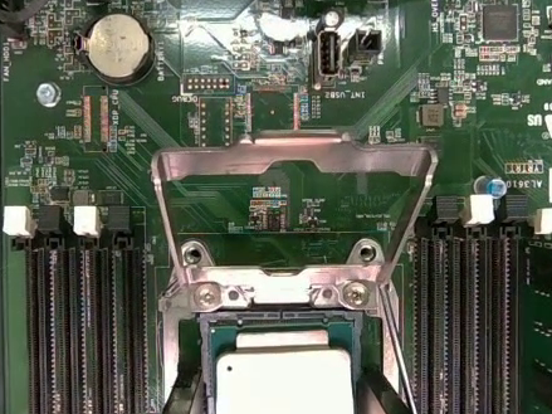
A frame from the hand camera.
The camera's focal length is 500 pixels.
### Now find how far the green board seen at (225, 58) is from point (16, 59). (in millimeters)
68

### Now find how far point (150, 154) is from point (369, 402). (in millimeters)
99

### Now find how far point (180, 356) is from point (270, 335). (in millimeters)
31

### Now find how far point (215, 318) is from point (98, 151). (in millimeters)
66

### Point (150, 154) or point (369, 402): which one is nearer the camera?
point (369, 402)

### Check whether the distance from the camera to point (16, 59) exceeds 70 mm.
yes

